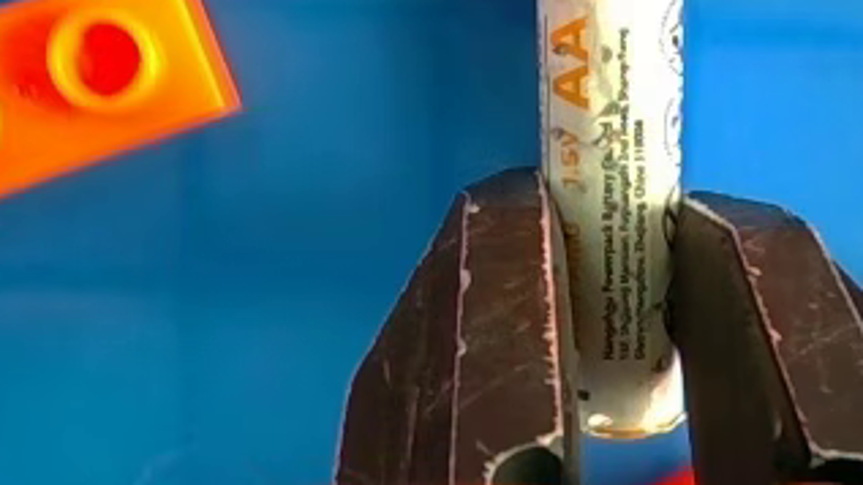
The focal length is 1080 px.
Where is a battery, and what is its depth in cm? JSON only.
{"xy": [611, 123], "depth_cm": 10.6}
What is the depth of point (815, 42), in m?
0.116
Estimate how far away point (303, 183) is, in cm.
11.1
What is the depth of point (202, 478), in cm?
11.7
